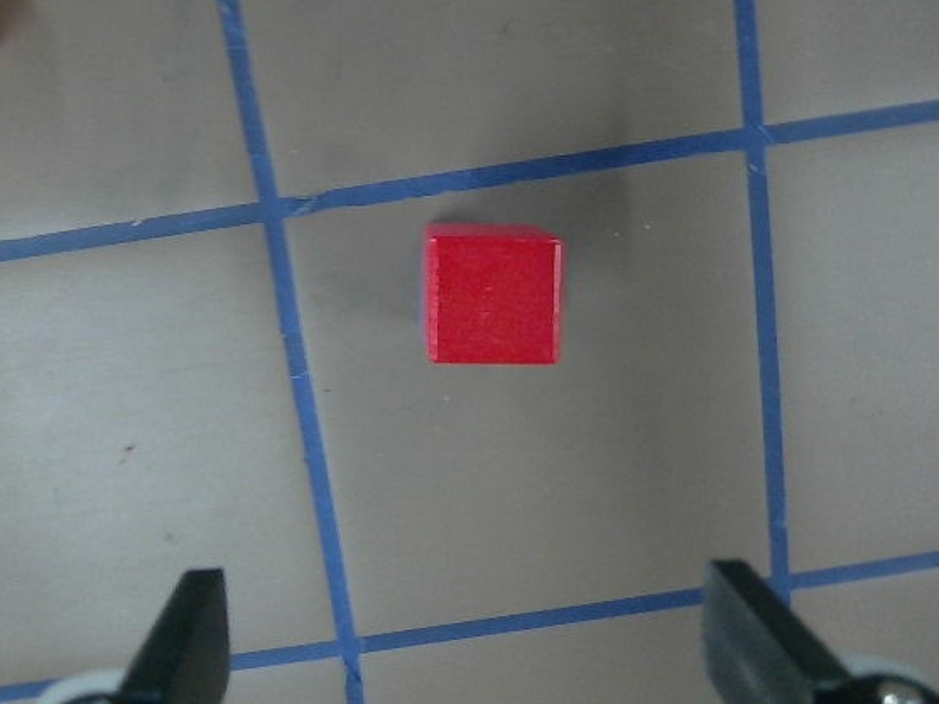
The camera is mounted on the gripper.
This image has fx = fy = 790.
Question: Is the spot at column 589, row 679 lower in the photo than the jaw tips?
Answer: yes

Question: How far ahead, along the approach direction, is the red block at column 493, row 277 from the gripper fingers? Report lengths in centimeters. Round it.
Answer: 18

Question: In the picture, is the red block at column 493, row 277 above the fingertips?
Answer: yes

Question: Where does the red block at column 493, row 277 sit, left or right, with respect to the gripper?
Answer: right

